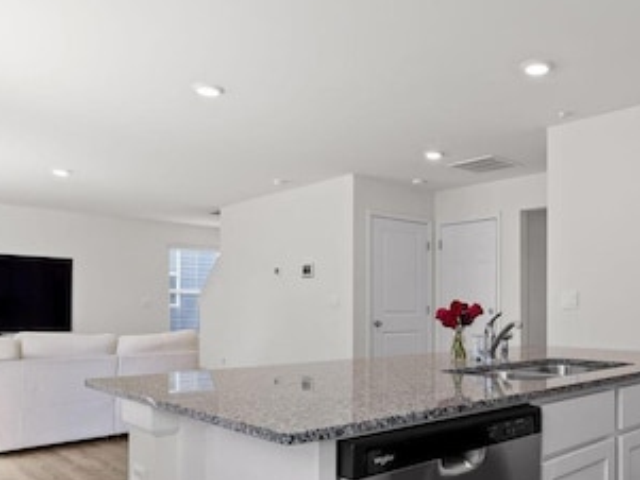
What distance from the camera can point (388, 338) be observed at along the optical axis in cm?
610

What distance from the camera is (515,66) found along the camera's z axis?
330cm

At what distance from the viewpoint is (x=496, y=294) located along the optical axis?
5.79m

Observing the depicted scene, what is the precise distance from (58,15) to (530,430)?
9.28 feet

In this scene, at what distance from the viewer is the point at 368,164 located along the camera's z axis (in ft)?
18.6

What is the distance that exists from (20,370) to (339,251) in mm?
2747

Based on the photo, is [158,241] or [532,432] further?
[158,241]

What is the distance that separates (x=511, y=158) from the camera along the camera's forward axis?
5089 millimetres

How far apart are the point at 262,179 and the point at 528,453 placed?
5.37m

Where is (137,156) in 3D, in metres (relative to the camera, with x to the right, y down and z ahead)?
(-1.48, -0.67, 5.84)

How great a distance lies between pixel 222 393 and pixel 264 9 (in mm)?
1986

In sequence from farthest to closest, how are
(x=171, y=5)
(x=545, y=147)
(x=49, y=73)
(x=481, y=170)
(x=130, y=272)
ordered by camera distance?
(x=130, y=272) > (x=481, y=170) > (x=545, y=147) > (x=49, y=73) > (x=171, y=5)

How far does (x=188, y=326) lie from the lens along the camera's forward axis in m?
10.5

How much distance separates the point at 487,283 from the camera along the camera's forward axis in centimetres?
589

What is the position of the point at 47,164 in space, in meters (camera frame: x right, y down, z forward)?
(-2.38, -0.63, 6.41)

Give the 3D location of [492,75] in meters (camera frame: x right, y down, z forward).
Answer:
(1.00, -0.93, 3.44)

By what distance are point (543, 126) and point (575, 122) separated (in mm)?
247

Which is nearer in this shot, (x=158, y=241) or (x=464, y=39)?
(x=464, y=39)

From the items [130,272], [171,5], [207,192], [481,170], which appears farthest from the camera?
[130,272]

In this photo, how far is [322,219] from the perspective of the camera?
6435mm

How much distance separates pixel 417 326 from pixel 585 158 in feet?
9.53

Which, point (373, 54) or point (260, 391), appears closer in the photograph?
point (260, 391)

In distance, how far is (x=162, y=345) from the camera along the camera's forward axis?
5.48m
